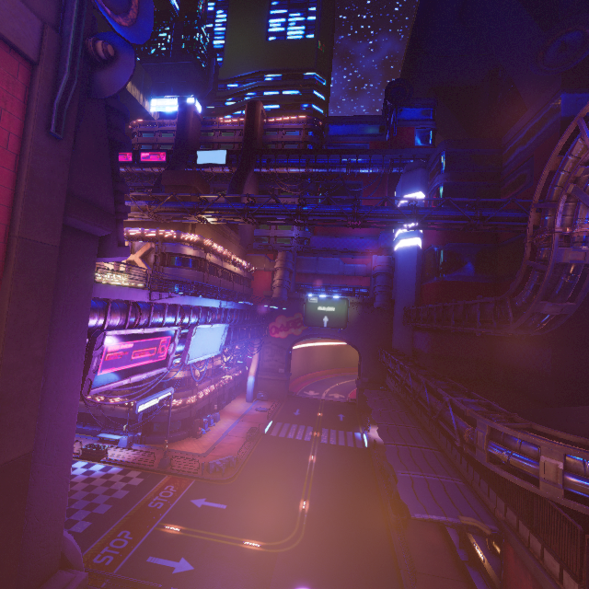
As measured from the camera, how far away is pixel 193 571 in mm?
17031

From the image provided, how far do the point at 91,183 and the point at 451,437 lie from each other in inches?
1038

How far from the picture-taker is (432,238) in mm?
42156

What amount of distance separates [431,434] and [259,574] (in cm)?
1639

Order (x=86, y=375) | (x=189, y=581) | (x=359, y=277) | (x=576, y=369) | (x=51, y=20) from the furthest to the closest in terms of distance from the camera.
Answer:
(x=359, y=277) → (x=576, y=369) → (x=189, y=581) → (x=86, y=375) → (x=51, y=20)

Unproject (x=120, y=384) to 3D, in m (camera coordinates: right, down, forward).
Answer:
(-9.27, 4.77, 15.65)

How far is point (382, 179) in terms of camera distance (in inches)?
2303

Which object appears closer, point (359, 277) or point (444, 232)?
point (444, 232)

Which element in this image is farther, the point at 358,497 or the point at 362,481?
the point at 362,481

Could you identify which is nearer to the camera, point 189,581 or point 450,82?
point 189,581

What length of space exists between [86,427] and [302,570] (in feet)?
92.0

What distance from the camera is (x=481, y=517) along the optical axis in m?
14.6

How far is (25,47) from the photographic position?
804 centimetres

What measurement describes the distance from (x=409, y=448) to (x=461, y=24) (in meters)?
73.7

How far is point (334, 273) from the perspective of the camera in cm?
5341

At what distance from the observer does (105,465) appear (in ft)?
89.2

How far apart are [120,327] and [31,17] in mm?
12561

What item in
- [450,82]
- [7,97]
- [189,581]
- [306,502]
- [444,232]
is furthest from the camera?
[450,82]

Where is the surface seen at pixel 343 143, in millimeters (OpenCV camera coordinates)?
(10710, -32932, 64062)

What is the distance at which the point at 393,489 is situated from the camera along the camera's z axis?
25328 millimetres

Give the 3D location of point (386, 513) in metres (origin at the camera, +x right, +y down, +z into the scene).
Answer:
(7.24, 17.19, 23.06)

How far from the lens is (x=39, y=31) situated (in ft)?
27.4

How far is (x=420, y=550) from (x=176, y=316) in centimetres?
2292
